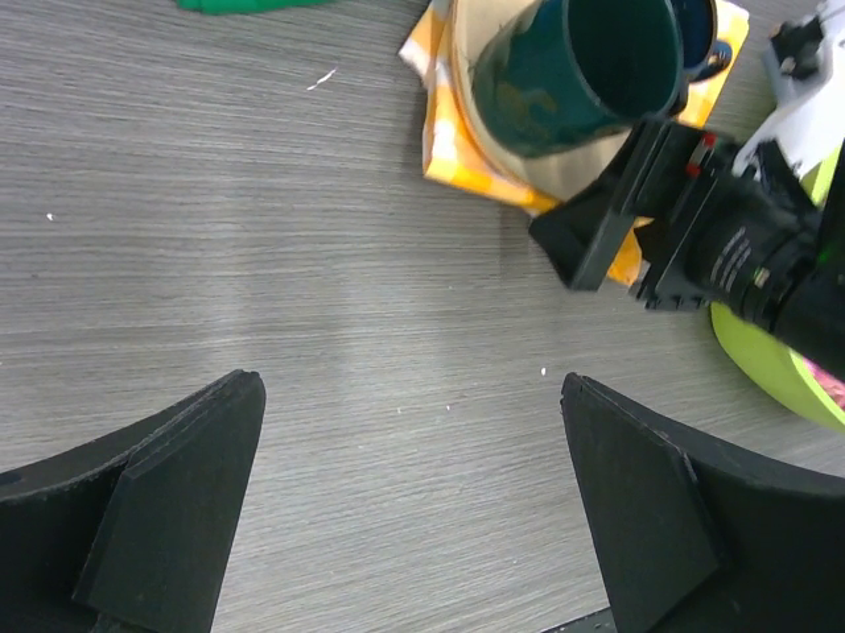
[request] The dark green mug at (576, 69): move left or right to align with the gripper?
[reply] left
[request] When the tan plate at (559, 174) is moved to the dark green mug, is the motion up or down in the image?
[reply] up
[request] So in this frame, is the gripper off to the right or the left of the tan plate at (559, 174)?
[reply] left
